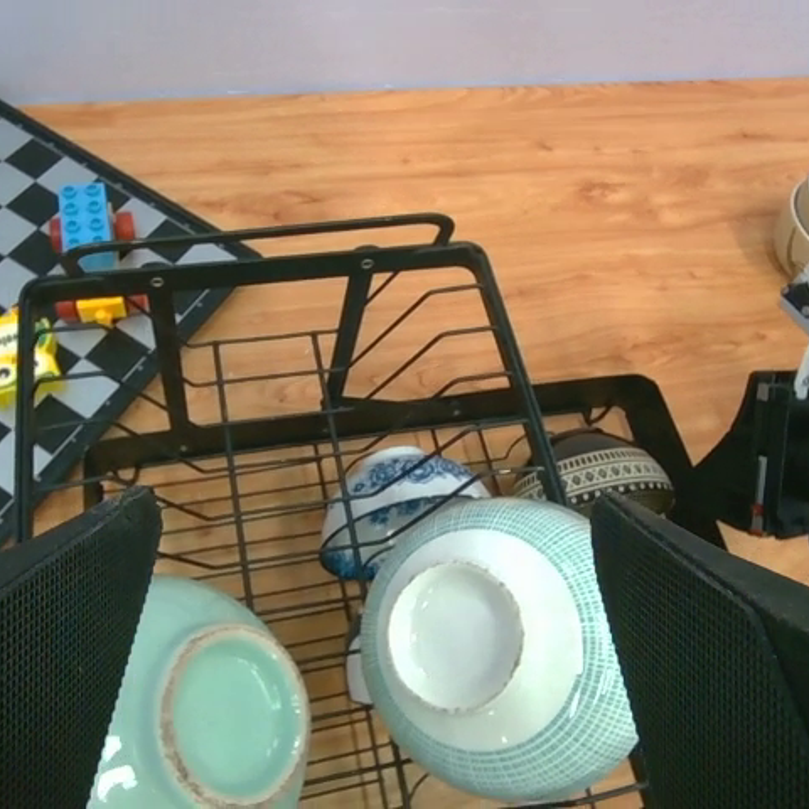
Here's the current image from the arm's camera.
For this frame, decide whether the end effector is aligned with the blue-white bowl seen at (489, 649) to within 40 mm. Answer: No.
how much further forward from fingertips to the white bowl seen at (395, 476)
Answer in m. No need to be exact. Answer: 0.17 m.
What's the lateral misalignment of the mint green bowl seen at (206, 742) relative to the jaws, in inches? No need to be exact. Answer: Left: 2 in.
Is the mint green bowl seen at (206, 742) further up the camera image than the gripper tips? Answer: No.
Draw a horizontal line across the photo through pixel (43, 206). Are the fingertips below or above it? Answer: Below.
